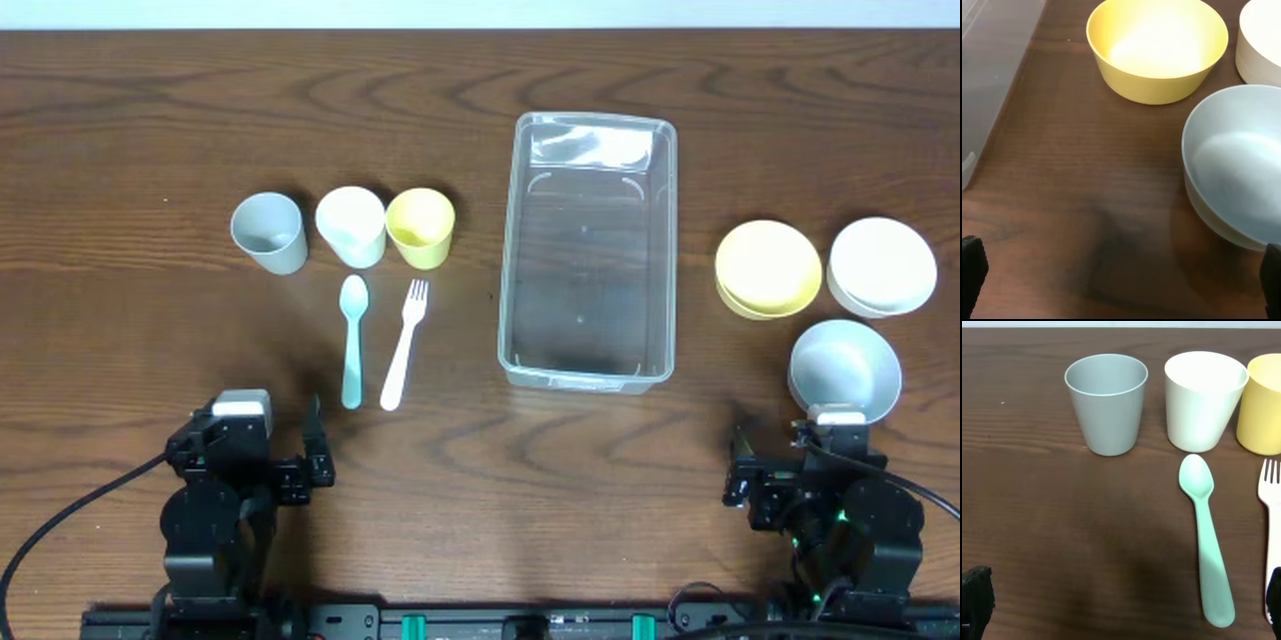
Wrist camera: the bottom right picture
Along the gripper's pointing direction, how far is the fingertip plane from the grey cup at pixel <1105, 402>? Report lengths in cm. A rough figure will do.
18 cm.
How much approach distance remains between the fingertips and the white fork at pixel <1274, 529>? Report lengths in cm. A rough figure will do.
13 cm.
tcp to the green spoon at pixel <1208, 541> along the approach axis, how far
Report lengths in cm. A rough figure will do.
12 cm.
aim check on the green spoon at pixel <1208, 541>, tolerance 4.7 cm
Nope.
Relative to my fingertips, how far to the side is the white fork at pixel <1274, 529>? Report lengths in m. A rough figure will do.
Right by 0.13 m.
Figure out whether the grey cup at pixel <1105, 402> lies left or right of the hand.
Left.
